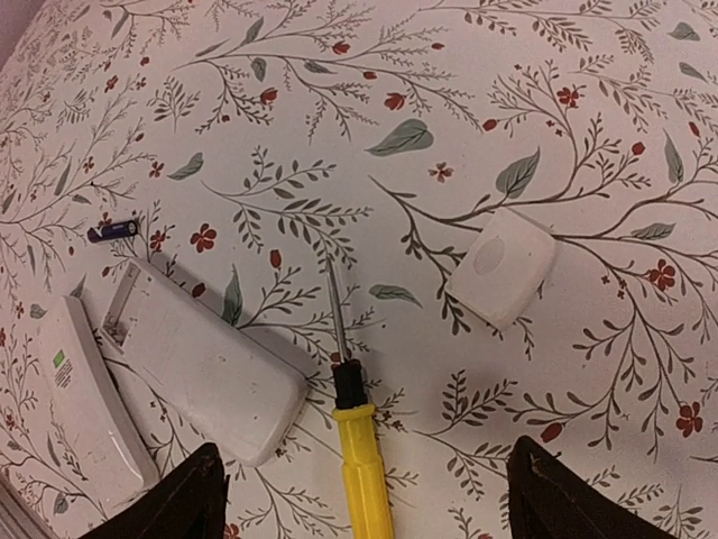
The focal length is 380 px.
### What depth does the camera see point (x=45, y=363) at?
19.6 centimeters.

### Compute the depth difference, point (x=256, y=225) minus point (x=515, y=230).
3.3 centimeters.

### From the camera, how far is point (x=599, y=392)?
14.6 centimeters.

### Check: point (x=424, y=271) nearer than 38 centimeters to camera? (yes/no)
Yes.

